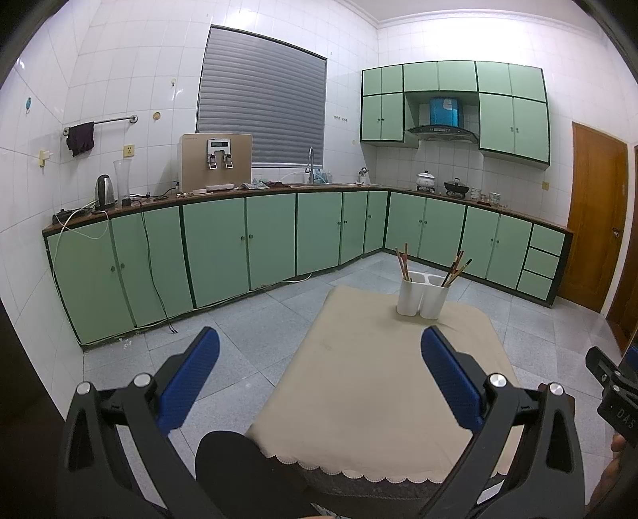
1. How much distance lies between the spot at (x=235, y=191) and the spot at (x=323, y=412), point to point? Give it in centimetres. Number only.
141
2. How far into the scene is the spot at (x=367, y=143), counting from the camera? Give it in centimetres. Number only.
298
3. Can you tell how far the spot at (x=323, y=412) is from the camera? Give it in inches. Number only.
16
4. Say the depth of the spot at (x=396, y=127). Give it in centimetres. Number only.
247
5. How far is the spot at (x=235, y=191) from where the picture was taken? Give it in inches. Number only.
58
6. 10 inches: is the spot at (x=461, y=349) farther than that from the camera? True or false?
true
